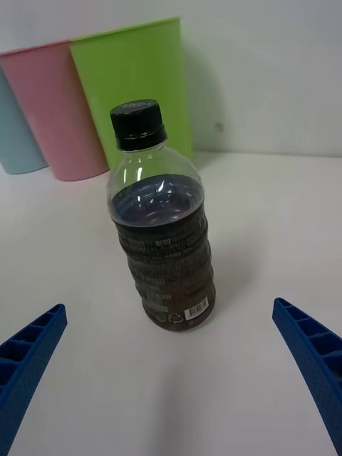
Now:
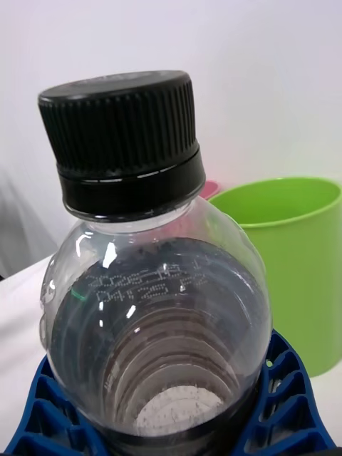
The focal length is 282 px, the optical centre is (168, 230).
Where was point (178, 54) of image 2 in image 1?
out of view
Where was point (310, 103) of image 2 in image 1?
out of view
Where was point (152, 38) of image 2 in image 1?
out of view
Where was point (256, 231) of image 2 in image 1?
[104, 39]
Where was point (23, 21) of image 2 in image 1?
out of view
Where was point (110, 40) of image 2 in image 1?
out of view
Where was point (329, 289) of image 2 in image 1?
[171, 104]
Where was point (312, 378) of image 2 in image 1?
hidden
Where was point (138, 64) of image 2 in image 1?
out of view
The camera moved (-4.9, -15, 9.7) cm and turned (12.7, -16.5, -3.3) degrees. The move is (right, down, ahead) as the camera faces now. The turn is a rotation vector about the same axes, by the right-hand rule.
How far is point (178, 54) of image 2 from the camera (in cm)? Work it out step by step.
Same point in image 1: out of view, so can't triangulate
Depth by eye ≈ 44.7 cm
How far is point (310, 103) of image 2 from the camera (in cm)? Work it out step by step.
Same point in image 1: out of view, so can't triangulate
Depth by eye ≈ 35.1 cm
